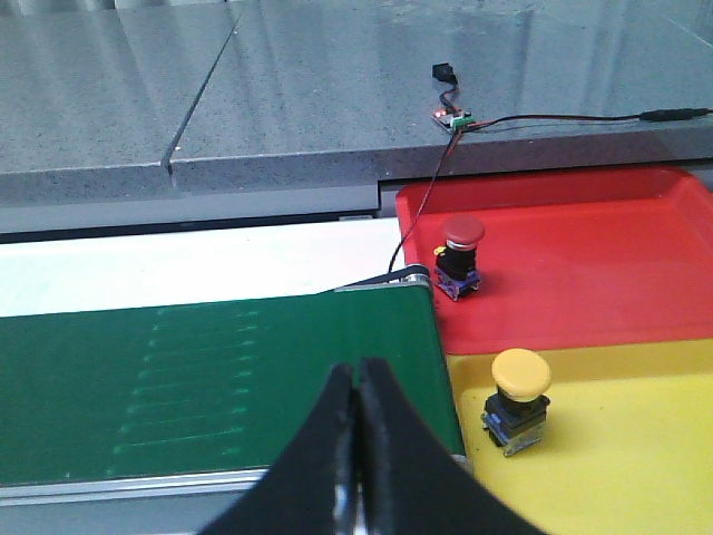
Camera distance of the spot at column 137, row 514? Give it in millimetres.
Around 350 mm.
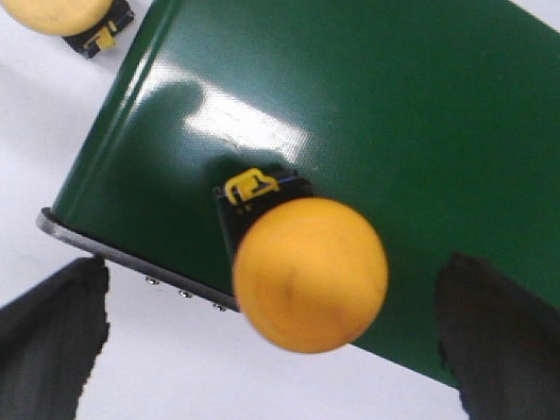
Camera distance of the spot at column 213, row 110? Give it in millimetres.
Around 187 mm.
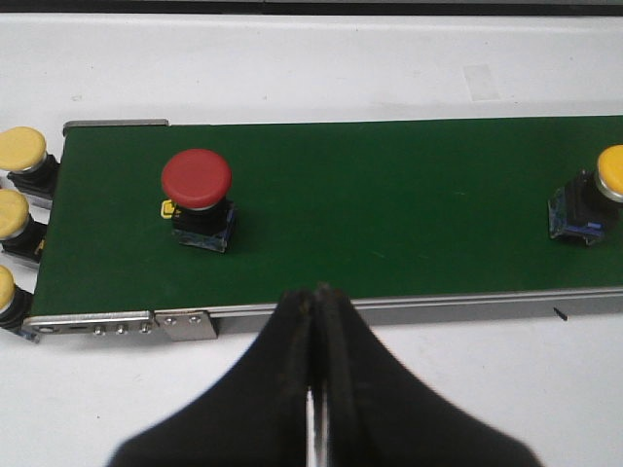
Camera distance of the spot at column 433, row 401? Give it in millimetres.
Around 66 mm.
